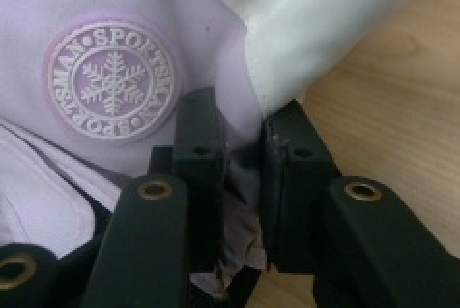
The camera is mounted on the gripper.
1. Any idea how wide the round embossed badge is?
2.5 cm
2. please estimate depth for the round embossed badge
8.4 cm
